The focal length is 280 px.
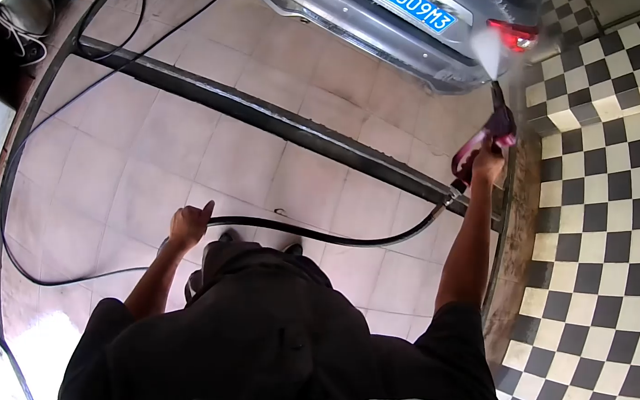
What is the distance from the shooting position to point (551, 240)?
6.626ft

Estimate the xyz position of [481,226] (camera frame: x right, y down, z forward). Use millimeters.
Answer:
(285, 52, 441)

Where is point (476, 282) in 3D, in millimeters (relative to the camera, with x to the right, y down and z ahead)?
(256, 142, 402)

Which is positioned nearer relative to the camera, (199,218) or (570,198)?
(199,218)

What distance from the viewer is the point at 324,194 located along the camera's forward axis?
4.964 feet

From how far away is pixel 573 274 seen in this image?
67.66 inches

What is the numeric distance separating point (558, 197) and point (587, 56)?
4.675 ft

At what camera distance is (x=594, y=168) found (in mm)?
1695

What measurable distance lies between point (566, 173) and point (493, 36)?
2.035 m

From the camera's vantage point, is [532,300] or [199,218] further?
[532,300]

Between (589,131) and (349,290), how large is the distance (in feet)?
8.672

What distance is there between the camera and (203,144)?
129.5cm

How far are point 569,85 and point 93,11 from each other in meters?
3.813

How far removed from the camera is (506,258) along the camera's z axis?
2004 mm

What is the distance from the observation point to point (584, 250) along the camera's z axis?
1664mm

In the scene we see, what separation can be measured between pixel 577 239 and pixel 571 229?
4.94 inches

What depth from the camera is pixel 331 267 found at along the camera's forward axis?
5.103ft

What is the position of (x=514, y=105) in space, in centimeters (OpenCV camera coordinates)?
(186.2, -86.6, 211.4)

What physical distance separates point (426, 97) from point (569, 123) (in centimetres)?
167.0

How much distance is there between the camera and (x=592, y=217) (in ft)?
5.456
